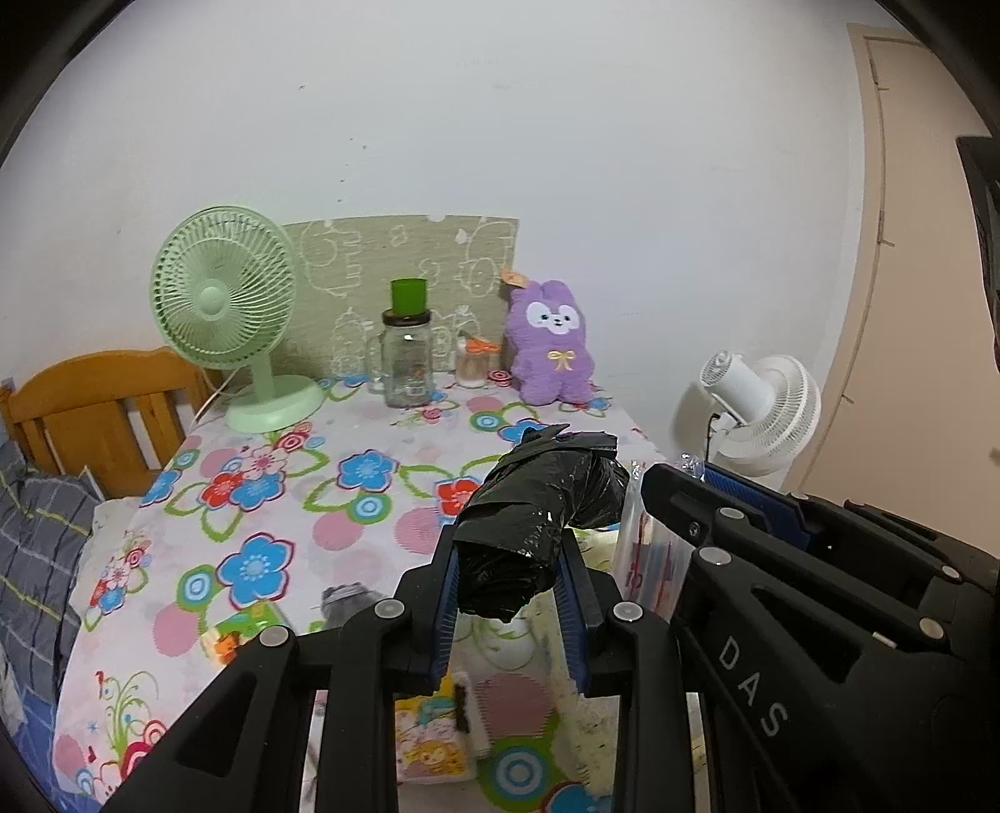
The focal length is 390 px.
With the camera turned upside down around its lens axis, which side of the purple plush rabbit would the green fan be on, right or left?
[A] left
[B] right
[B]

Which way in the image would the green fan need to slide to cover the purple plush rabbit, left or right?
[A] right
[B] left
[A]

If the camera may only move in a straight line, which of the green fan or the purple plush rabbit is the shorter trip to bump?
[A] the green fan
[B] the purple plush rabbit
[A]

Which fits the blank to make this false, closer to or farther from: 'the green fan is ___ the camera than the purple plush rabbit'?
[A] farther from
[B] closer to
[A]

